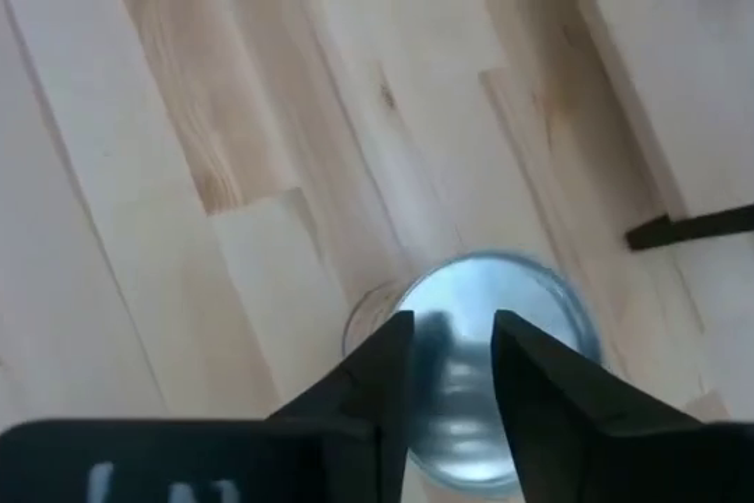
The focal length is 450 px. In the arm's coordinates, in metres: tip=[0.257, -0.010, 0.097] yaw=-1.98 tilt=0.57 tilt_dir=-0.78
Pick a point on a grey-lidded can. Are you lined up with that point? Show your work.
Grey-lidded can: pixel (488, 281)
Going straight down, the gripper lands at: (441, 331)
Error right in the picture ~ 0.014 m
Error up in the picture ~ 0.014 m
Picture right, in the arm's axes = (cos(yaw), sin(yaw)) = (cos(-1.98), sin(-1.98)) = (-0.398, -0.917)
Picture up, in the arm's axes = (-sin(yaw), cos(yaw)) = (0.917, -0.398)
Move = error right * picture right + error up * picture up = 0.014 * (-0.398, -0.917) + 0.014 * (0.917, -0.398) = (0.007, -0.018) m
New position = tip + move = (0.257, -0.010) + (0.007, -0.018) = (0.264, -0.028) m
Length of the move = sqrt(0.007**2 + (-0.018)**2) = 0.019 m
Lined up (within 0.02 m)? 0.019 < 0.02, so yes
